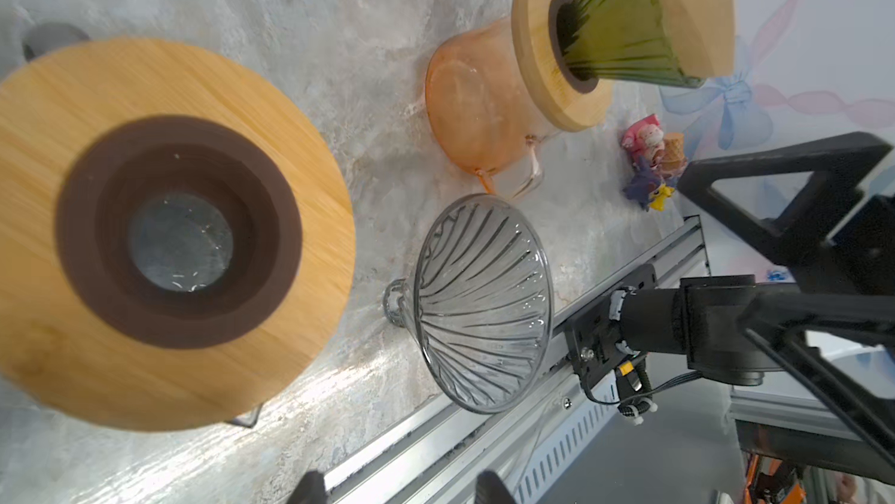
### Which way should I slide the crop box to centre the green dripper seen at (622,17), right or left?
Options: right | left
right

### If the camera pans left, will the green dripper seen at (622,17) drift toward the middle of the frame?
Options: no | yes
no

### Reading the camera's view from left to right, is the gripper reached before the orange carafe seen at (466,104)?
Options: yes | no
yes

